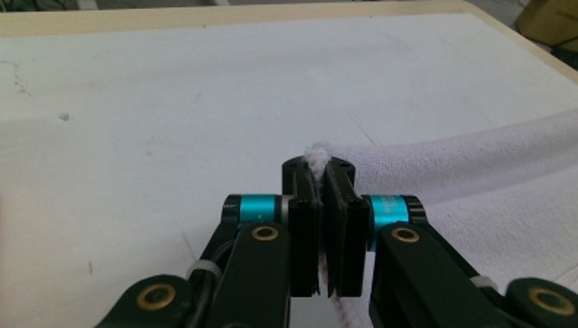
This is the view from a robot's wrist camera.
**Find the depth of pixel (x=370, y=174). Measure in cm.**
From where the picture was taken, pixel (x=370, y=174) is about 17.5 cm away.

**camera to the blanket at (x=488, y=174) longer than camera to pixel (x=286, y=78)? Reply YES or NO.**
NO

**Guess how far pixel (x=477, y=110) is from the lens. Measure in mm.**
The z-distance from the camera to pixel (x=477, y=110) is 295 mm.

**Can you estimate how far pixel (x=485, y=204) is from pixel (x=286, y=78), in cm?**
Between pixel (x=286, y=78) and pixel (x=485, y=204), the distance is 17.2 cm.

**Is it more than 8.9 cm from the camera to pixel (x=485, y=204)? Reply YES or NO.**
YES

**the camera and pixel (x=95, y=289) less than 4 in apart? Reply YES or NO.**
NO

